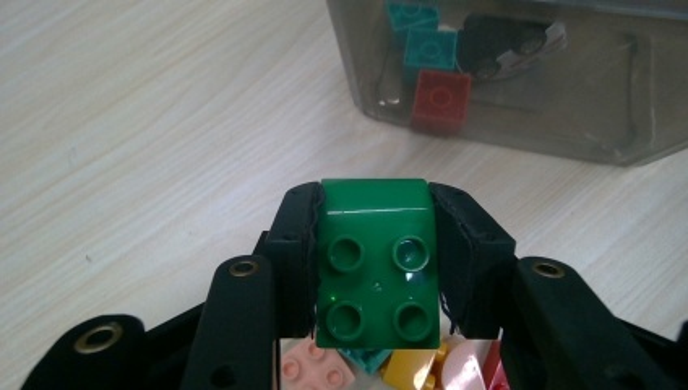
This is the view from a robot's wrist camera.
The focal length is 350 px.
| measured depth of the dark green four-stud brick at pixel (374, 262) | 9.4 centimetres |
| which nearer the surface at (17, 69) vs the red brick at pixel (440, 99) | The red brick at pixel (440, 99) |
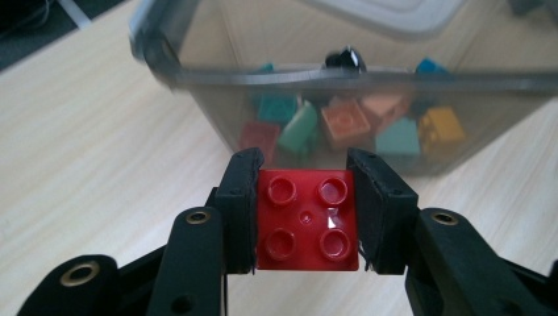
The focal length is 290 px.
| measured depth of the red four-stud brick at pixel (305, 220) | 9.2 centimetres |
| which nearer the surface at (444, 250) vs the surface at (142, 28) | The surface at (444, 250) |
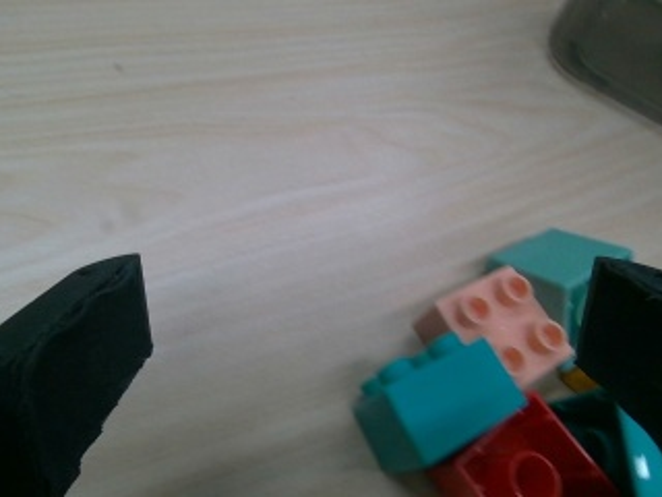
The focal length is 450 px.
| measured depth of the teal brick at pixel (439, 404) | 10.8 centimetres |
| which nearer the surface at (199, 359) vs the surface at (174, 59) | The surface at (199, 359) |
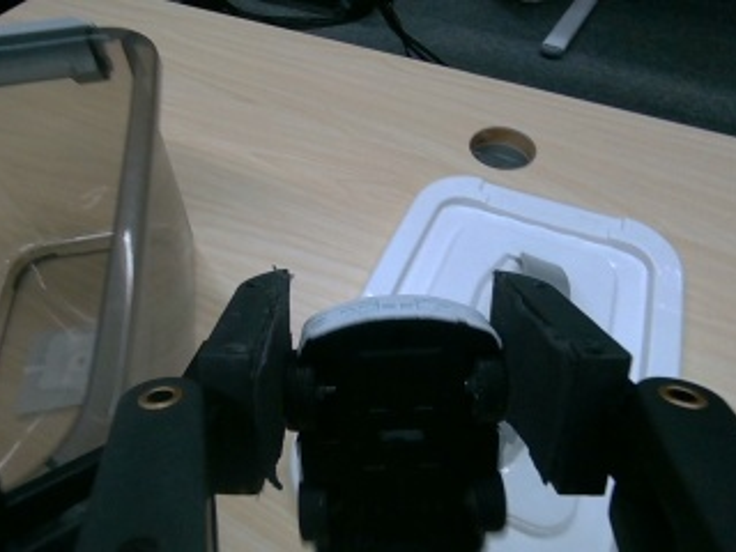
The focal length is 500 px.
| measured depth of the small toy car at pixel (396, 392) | 9.0 centimetres |
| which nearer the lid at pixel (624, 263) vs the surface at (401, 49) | The lid at pixel (624, 263) |
